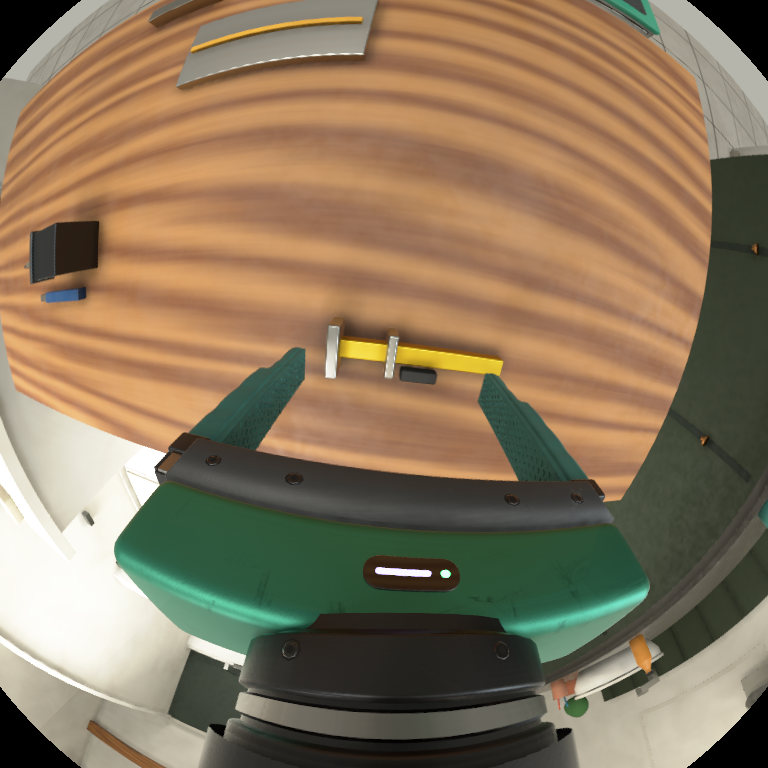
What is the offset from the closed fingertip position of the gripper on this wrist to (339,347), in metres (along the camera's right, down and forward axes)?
(-0.042, -0.023, 0.020)

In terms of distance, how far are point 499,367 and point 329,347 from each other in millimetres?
144

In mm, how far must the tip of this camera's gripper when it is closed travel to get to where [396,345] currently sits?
29

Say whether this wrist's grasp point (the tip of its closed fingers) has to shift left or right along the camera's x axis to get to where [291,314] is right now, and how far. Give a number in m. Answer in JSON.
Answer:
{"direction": "left", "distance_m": 0.088}

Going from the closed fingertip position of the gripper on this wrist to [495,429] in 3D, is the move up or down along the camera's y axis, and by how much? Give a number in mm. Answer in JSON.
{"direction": "down", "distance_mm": 34}

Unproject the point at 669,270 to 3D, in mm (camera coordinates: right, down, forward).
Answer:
(322, -128, 202)

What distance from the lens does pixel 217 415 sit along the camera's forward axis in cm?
10.8

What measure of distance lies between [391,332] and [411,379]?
40 mm

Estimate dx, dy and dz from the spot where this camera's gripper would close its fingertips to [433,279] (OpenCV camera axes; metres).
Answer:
(0.033, -0.080, 0.022)

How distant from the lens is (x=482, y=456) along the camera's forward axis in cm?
29.7

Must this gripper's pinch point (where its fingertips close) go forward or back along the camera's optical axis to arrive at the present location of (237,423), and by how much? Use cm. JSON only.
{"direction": "back", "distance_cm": 10.1}

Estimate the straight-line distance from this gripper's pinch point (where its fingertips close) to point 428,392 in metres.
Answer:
0.07

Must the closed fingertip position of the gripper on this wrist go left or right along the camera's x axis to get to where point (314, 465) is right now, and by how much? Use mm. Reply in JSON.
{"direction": "left", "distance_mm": 26}

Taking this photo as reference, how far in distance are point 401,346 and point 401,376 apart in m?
0.02

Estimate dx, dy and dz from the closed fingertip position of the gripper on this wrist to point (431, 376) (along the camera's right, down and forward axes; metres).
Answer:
(0.030, 0.000, 0.025)

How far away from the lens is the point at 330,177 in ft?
0.65

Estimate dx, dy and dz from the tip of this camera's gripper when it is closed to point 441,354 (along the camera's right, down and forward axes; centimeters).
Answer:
(4.0, -1.8, 3.0)

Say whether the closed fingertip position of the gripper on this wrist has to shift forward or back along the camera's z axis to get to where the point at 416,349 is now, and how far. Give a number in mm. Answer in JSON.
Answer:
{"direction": "forward", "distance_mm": 28}

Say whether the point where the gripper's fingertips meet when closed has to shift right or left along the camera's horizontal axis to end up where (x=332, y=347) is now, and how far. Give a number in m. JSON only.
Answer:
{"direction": "left", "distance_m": 0.047}

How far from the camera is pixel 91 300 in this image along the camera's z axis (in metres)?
0.23
